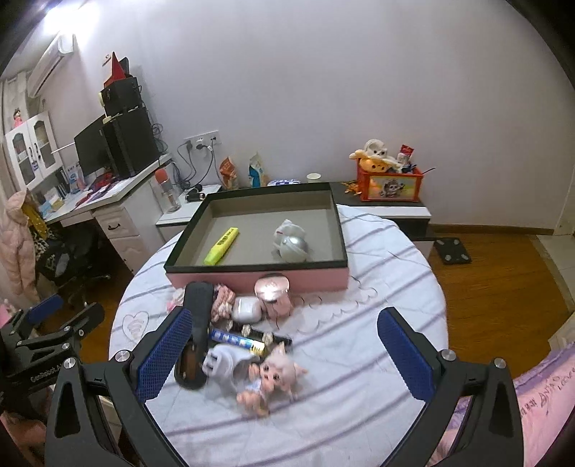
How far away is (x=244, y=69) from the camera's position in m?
0.875

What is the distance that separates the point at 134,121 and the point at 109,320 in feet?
4.342

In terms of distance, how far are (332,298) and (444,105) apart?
131.5 cm

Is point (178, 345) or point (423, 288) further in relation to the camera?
point (423, 288)

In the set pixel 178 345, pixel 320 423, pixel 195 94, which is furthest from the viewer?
pixel 195 94

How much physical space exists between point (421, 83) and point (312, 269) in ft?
4.087

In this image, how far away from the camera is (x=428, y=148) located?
101.0 cm

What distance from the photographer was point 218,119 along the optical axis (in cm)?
107.5

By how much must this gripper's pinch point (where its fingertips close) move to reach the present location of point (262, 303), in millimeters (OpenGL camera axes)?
(-29, -38, -156)

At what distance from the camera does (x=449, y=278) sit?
1.068m

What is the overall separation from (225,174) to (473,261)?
1719mm

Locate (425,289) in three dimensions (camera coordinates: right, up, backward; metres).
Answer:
(0.215, -0.065, -0.283)

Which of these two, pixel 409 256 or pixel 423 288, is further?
pixel 409 256

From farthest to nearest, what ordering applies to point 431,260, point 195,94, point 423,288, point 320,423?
point 431,260 > point 195,94 > point 423,288 > point 320,423

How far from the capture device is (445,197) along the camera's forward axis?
1.190m

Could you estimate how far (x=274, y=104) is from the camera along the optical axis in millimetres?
1002

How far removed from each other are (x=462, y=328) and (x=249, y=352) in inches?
46.37

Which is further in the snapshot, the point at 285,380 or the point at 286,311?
the point at 286,311

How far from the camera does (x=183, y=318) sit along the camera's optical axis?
0.325ft

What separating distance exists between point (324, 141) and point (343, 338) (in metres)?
1.113

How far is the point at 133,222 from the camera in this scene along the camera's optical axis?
3.125ft

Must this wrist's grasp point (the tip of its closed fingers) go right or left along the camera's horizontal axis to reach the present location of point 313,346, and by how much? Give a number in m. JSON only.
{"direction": "right", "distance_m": 0.036}

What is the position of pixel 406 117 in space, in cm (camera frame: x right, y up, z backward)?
(67.9, 71.1, -92.9)

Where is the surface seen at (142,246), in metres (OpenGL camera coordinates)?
(-0.778, 0.001, -1.047)

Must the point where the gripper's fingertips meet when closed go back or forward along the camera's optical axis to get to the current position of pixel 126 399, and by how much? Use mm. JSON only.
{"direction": "back", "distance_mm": 88}

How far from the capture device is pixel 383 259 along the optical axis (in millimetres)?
341

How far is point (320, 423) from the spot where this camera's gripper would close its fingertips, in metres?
0.162
